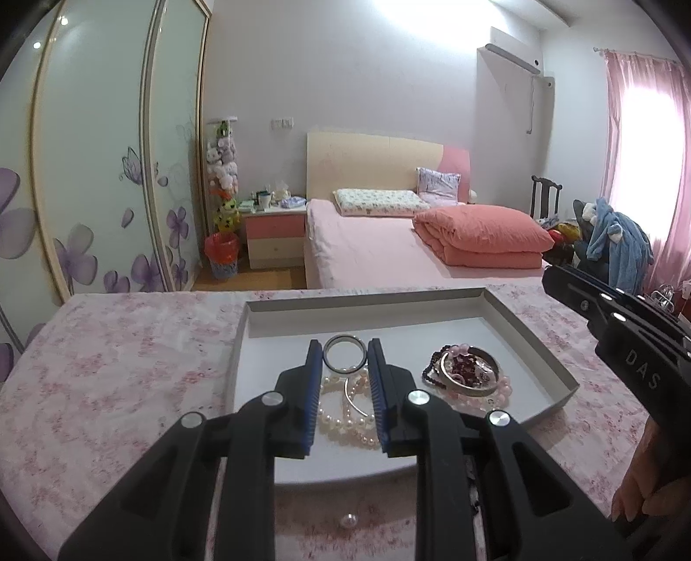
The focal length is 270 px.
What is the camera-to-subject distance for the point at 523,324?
0.907ft

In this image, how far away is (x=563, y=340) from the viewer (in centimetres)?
29.3

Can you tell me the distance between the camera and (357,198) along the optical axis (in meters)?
1.832

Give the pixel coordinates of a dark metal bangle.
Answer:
(333, 367)

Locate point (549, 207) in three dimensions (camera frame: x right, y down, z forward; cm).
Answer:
(215.6, -78.2, 216.1)

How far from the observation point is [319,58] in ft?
5.194

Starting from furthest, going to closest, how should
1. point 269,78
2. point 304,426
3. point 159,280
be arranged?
point 269,78, point 159,280, point 304,426

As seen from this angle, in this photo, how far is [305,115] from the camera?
181.1 cm

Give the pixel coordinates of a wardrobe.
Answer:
[98, 172]

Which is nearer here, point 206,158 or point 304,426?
point 304,426

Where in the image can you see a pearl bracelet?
(342, 428)

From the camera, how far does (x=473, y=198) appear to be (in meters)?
2.246

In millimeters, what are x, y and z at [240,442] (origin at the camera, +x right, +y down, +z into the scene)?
(-27, 42, 56)

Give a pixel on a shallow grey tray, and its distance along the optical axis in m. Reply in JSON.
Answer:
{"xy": [536, 343], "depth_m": 0.251}

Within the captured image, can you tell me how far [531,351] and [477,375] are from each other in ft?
0.291

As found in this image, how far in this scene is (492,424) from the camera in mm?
62

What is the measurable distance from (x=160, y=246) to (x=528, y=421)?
1.650 metres

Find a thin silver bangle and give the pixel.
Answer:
(349, 395)

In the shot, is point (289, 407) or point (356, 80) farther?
point (356, 80)

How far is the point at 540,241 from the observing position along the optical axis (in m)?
1.148

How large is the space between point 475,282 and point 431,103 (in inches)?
69.30

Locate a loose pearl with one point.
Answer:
(349, 520)

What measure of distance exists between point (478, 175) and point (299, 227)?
5.953ft
